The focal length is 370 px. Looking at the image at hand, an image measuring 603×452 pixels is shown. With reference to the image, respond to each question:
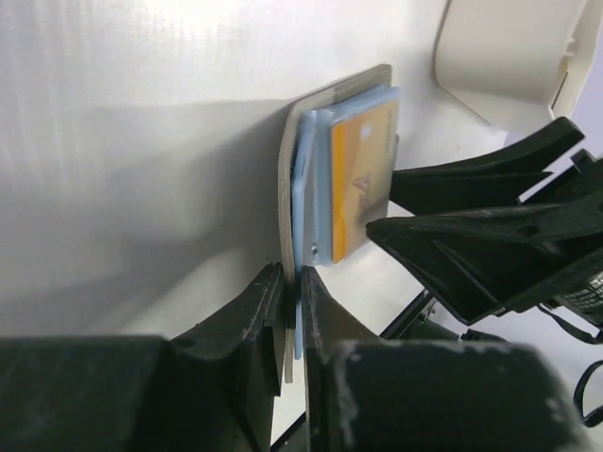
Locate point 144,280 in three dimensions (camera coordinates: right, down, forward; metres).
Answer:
(-0.059, 0.018, 0.134)

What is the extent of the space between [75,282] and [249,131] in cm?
8.2

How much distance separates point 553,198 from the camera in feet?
0.69

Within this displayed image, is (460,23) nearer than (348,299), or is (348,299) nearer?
(460,23)

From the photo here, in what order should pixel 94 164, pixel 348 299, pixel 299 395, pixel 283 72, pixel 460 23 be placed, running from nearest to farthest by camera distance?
pixel 299 395 → pixel 94 164 → pixel 283 72 → pixel 460 23 → pixel 348 299

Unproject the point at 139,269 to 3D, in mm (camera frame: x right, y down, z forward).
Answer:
(-59, 14, 131)

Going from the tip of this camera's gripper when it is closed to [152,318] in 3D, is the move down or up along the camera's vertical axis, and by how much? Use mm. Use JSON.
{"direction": "down", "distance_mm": 19}

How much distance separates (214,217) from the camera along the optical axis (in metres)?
0.15

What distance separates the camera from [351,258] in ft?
0.92

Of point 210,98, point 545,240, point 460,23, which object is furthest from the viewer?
point 460,23

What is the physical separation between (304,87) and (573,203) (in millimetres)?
138

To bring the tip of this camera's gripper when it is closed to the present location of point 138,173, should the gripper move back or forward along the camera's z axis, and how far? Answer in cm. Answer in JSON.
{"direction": "back", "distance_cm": 3.2}

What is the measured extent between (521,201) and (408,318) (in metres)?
0.28

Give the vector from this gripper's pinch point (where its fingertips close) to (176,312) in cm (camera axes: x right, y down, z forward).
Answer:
(-4.9, 1.8, 0.3)

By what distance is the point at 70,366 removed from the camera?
33 mm

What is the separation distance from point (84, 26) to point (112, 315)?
90 mm

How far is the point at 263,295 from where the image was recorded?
0.11 meters

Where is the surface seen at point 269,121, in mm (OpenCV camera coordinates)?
(-15, -46, 156)

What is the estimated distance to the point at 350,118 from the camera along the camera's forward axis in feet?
0.57

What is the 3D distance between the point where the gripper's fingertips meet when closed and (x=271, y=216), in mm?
40

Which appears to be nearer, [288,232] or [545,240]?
[288,232]

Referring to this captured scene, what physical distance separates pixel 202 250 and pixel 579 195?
0.648 feet

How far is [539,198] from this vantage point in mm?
221

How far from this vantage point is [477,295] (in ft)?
0.69

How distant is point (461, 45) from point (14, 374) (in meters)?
0.28

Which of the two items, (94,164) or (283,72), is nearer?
(94,164)

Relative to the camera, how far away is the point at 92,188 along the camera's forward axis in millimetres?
107
